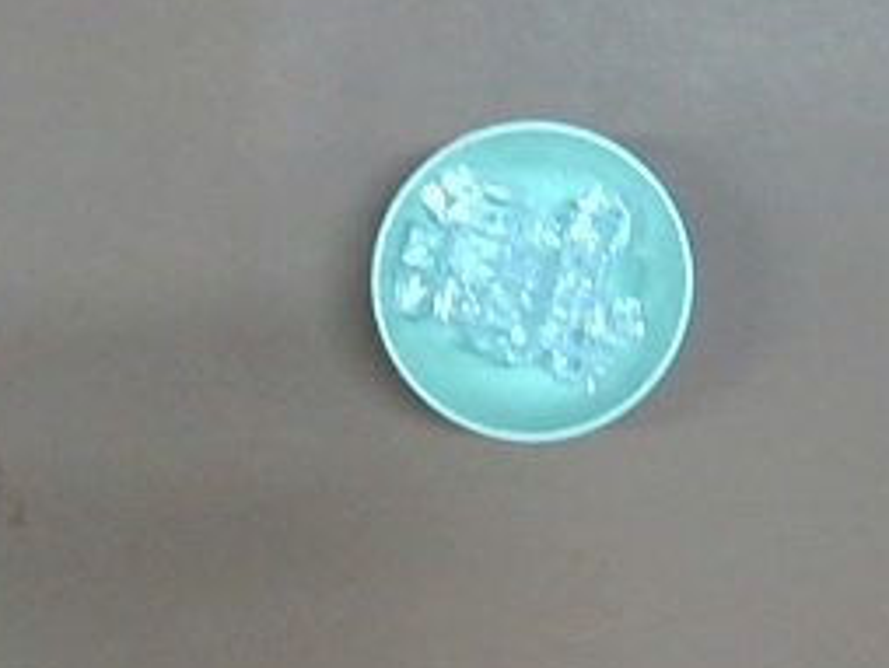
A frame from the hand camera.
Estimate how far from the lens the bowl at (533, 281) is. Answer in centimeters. Close to 59.6 cm.
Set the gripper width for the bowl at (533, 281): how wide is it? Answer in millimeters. Just about 138 mm.
